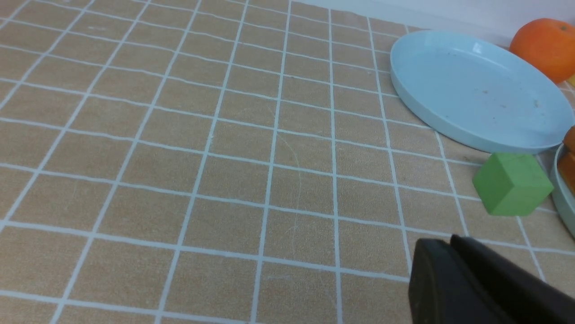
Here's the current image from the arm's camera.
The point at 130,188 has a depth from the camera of 10.3 in.
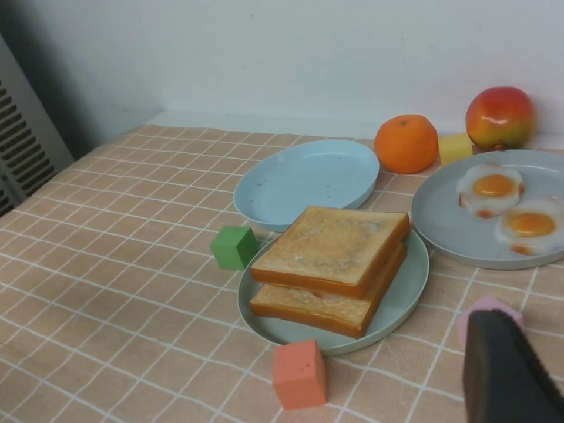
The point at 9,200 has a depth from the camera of 44.5 in.
